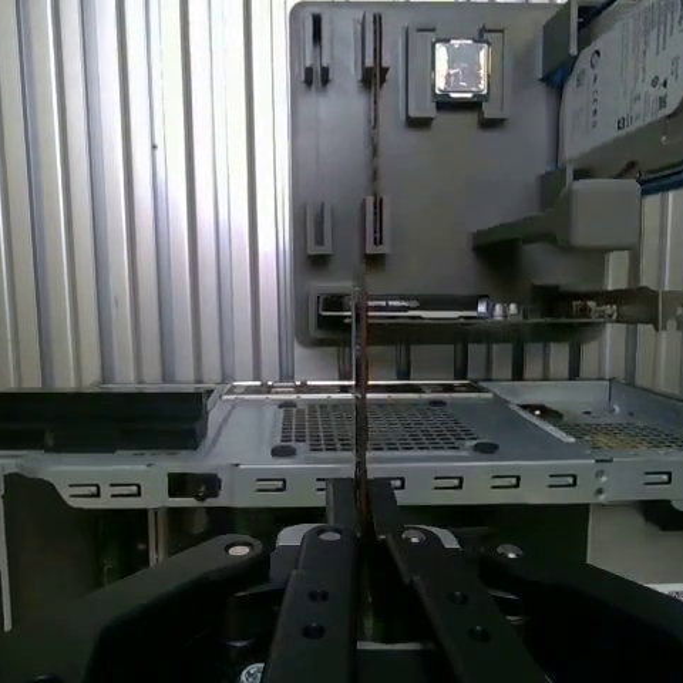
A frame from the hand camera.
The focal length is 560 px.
**Let me know whether the square silver processor chip exceeds 1 centimetre in width. (Y/N)**
Y

**Could you estimate how far the square silver processor chip is from the camera? Round it. Spell it out.**
thirty-four centimetres

